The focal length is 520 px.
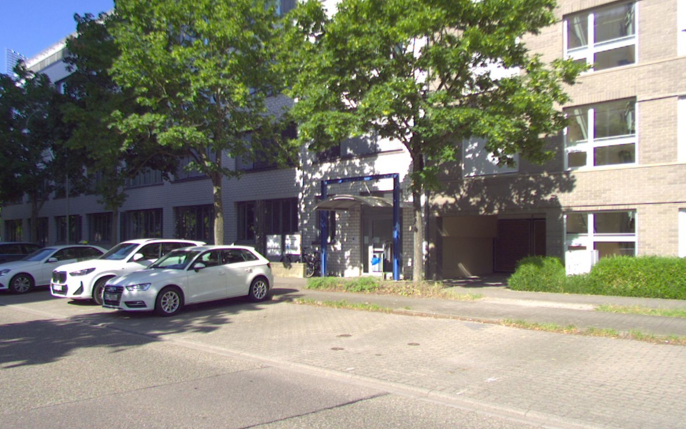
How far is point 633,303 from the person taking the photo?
10656 millimetres

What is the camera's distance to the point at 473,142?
732 inches

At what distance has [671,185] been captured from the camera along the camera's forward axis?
1478cm

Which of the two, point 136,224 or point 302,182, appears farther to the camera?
point 136,224

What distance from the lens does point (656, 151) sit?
1508 centimetres

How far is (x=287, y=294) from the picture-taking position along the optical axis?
43.1ft

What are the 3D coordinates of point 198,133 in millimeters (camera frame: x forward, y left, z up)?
(15687, 4444, 2404)

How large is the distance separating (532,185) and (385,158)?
19.2 feet

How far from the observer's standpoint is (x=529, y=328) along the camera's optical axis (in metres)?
8.75

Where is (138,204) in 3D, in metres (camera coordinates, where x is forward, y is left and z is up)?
(32.44, 13.08, 0.62)

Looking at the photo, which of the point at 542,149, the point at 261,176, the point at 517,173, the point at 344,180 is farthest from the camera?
the point at 261,176

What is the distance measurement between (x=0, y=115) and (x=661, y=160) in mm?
30468

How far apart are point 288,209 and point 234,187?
126 inches

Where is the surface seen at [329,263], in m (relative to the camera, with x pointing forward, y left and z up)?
(22.32, 0.62, -2.07)

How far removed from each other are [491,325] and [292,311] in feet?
13.3

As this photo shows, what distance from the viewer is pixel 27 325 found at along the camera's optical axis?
941 centimetres

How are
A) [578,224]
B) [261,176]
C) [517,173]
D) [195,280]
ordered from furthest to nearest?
[261,176] > [517,173] > [578,224] > [195,280]

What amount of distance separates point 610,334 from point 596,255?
617cm

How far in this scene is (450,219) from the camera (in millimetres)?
20215

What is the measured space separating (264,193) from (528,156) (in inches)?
500

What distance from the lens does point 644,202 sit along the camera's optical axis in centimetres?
1518

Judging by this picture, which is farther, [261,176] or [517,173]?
[261,176]
